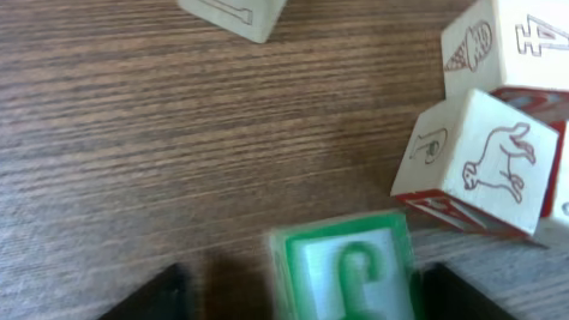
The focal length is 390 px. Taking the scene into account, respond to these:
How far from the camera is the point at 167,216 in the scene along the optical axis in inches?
4.49

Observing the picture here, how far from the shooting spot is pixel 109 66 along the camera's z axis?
119mm

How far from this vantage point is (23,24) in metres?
0.12

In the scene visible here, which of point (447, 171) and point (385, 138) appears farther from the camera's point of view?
point (385, 138)

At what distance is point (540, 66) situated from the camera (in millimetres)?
105

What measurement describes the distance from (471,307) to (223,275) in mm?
68

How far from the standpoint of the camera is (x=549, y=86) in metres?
0.10

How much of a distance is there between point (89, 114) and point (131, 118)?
0.01m

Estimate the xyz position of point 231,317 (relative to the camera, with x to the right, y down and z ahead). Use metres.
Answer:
(-0.015, 0.044, 0.112)

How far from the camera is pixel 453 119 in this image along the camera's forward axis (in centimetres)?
10.2

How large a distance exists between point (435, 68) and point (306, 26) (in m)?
0.05

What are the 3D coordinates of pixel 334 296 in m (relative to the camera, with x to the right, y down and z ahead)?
(0.011, 0.030, 0.086)

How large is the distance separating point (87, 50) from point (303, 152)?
0.07m

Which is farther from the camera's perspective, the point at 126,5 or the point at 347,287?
the point at 126,5

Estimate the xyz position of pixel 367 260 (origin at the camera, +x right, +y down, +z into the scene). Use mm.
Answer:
(19, 23, 88)

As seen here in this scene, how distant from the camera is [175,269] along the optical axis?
0.09 meters

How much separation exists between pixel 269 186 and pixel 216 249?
0.02m

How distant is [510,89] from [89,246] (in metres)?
0.12

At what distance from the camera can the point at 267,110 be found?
12.3 cm

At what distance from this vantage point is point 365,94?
0.13 m
